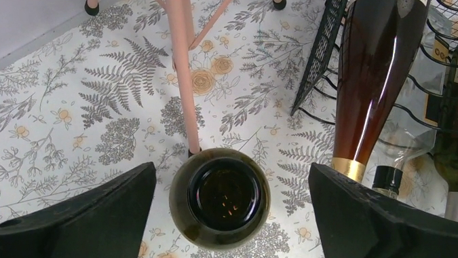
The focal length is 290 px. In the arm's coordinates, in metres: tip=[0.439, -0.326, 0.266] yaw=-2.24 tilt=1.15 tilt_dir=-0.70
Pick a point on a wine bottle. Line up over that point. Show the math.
Wine bottle: at (389, 5)
Spot straight below the gripper: (227, 180)
Gap right in the image ≈ 0.148 m
Gap up in the image ≈ 0.163 m
Image right, in the arm's axes = (cos(yaw), sin(yaw)) = (cos(-2.24), sin(-2.24)) = (-0.620, -0.784)
Image up, in the arm's axes = (-sin(yaw), cos(yaw)) = (0.784, -0.620)
Move = gap right * image right + gap up * image up = 0.148 * (-0.620, -0.784) + 0.163 * (0.784, -0.620) = (0.036, -0.217) m
Target = tip + move = (0.439, -0.326) + (0.036, -0.217) = (0.475, -0.543) m
Length of the move = sqrt(0.036^2 + (-0.217)^2) = 0.220 m
Already lined up (within 0.02 m)? 0.220 >= 0.02, so no
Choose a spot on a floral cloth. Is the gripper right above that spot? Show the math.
Floral cloth: at (71, 117)
Spot straight below the gripper: (227, 180)
Gap right in the image ≈ -0.205 m
Gap up in the image ≈ 0.107 m
Image right, in the arm's axes = (cos(yaw), sin(yaw)) = (cos(-2.24), sin(-2.24)) = (-0.620, -0.784)
Image up, in the arm's axes = (-sin(yaw), cos(yaw)) = (0.784, -0.620)
Move = gap right * image right + gap up * image up = -0.205 * (-0.620, -0.784) + 0.107 * (0.784, -0.620) = (0.211, 0.094) m
Target = tip + move = (0.439, -0.326) + (0.211, 0.094) = (0.650, -0.232) m
Length of the move = sqrt(0.211^2 + 0.094^2) = 0.231 m
Lined up (within 0.02 m)? 0.231 >= 0.02, so no
